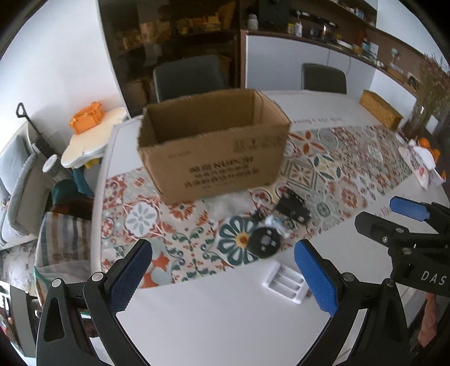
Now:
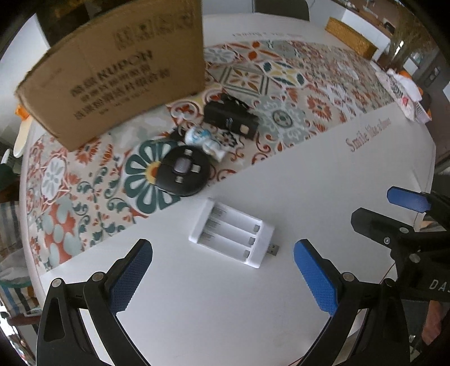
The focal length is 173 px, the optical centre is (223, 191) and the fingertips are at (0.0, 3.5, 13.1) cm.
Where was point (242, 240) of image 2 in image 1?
[292, 287]
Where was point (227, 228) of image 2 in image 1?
[285, 279]
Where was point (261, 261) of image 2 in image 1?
[301, 300]
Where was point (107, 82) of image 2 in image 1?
[218, 170]
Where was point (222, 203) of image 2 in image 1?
[283, 264]
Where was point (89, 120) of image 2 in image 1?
[192, 189]
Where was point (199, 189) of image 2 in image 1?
[271, 254]
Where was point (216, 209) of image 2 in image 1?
[281, 268]
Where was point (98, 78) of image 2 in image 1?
[213, 166]
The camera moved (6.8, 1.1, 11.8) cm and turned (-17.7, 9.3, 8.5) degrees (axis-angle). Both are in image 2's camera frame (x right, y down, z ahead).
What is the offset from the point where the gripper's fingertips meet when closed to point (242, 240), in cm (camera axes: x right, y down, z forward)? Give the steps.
Same point in image 1: (292, 287)
Lens distortion: too large to triangulate
Depth ~ 16.7 cm
Right of the camera ~ 1.9 cm
Down from the camera ~ 4.9 cm
From the fingertips = (right, down, depth) - fingertips = (1.9, 4.9, 16.7) - (0.0, 3.5, 13.1) = (1.9, 1.4, 3.6) cm
Would closing now pinch that exact spot? no
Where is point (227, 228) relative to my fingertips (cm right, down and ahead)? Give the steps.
Same point in image 1: (285, 279)
Lens distortion: too large to triangulate
Depth ~ 16.9 cm
Right of the camera = (x - centre x) * depth / focal length = (227 - 223) * 16.9 / 173 = 0.4 cm
Down from the camera = (y - centre y) * depth / focal length = (228 - 191) * 16.9 / 173 = 3.6 cm
From the fingertips = (right, down, depth) - fingertips = (0.4, 3.6, 16.9) - (0.0, 3.5, 13.1) = (0.4, 0.1, 3.8) cm
Would closing now pinch that exact spot? no
